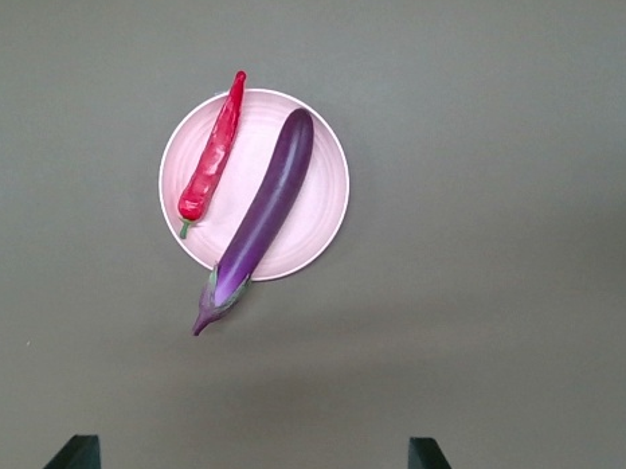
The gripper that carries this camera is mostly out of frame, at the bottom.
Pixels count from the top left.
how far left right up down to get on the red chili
The offset is 9 centimeters left and 8 centimeters up.
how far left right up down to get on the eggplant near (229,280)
The offset is 5 centimeters left and 0 centimeters up.
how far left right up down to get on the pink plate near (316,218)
The offset is 4 centimeters right and 6 centimeters up.
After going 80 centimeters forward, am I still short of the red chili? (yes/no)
No.
